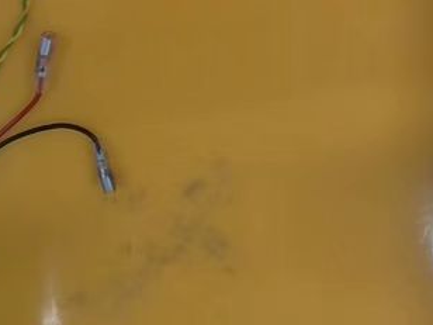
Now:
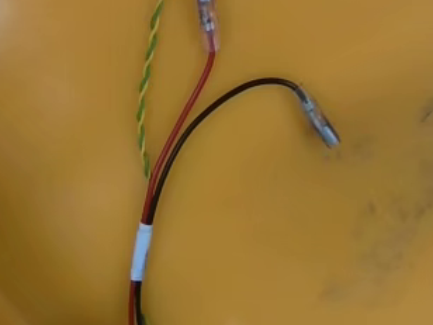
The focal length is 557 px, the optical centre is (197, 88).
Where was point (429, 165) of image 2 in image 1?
[180, 229]
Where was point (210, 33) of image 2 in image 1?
[40, 78]
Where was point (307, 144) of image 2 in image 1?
[92, 183]
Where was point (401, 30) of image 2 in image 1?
[187, 125]
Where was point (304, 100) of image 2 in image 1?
[98, 151]
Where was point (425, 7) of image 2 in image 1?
[208, 115]
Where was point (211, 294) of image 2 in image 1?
out of view
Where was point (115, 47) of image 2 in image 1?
out of view
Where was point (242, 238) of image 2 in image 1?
[21, 238]
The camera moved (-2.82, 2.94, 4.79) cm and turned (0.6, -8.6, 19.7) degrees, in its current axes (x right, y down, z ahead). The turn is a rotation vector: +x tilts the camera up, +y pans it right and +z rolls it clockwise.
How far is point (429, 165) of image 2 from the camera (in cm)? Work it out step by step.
Same point in image 1: (180, 229)
Lens distortion: small
Corrected for the turn = (180, 229) rotated by (-0.6, 8.6, -19.7) degrees = (313, 220)
Parallax in x = 313 − 429 = -116 px
Pixels from centre = 313 − 197 = 116 px
Depth = (focal length × move right − pixels from centre × move ahead) / parallax = (557 × (-2.82) − 116 × 4.79) / (-116) = (-1570.74 − 555.64) / (-116) = -2126.38 / (-116) = 18.3 cm
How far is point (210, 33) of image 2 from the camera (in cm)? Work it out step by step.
Same point in image 1: (40, 78)
Lens distortion: small
Corrected for the turn = (40, 78) rotated by (-0.6, 8.6, -19.7) degrees = (132, 122)
Parallax in y = 122 − 33 = 89 px
Pixels from centre = 122 − 88 = 34 px
Depth = (focal length × move down − pixels from centre × move ahead) / parallax = (557 × 2.94 − 34 × 4.79) / 89 = (1637.58 − 162.86) / 89 = 1474.72 / 89 = 16.6 cm
